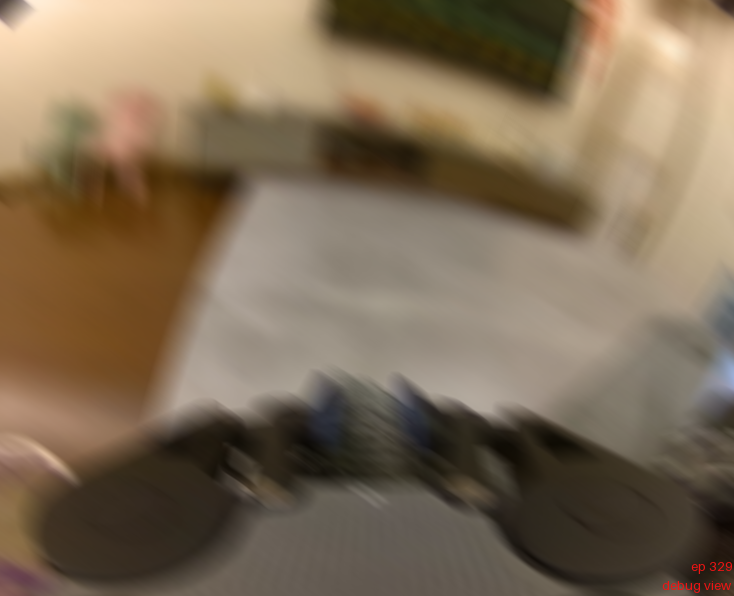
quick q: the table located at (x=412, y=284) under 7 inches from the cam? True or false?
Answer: false
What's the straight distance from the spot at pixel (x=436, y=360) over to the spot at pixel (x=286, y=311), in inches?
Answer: 5.7 inches
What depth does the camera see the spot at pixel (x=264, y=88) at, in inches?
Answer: 55.4 inches
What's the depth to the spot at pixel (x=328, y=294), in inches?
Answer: 13.5 inches
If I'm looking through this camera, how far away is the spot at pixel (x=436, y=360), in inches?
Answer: 12.0 inches
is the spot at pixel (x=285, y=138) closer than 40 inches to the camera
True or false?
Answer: false
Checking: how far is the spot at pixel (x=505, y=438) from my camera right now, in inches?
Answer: 3.5 inches
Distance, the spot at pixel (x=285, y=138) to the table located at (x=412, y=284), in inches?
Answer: 49.8 inches
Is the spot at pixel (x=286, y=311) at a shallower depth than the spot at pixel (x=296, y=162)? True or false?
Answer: true
